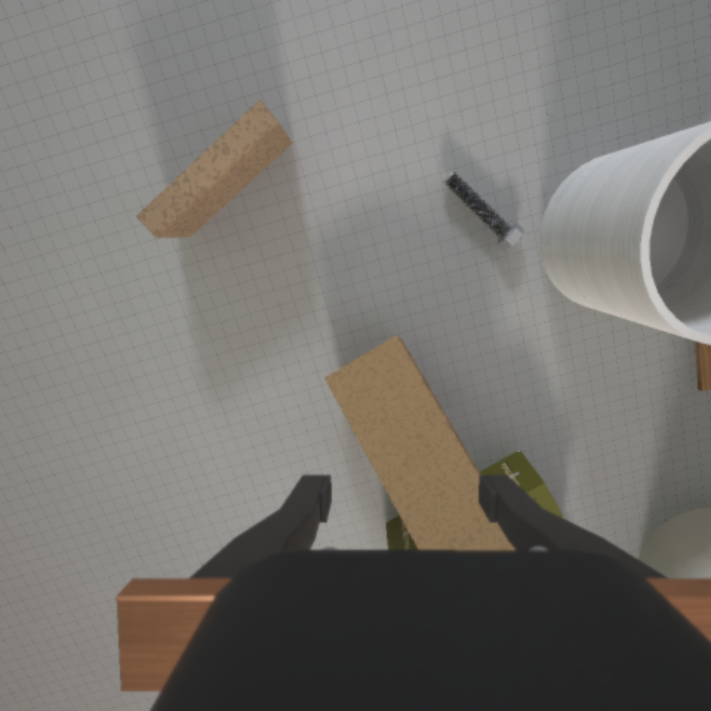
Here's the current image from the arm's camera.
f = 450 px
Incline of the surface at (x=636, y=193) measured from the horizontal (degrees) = 90
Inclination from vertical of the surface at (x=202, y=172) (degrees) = 90
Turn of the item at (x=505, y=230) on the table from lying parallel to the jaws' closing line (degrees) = 41
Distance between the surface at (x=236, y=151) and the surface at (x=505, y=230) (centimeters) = 12.9
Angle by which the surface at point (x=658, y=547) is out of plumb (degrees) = 0
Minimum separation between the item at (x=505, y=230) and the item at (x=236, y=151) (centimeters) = 7.5
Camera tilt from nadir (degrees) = 15
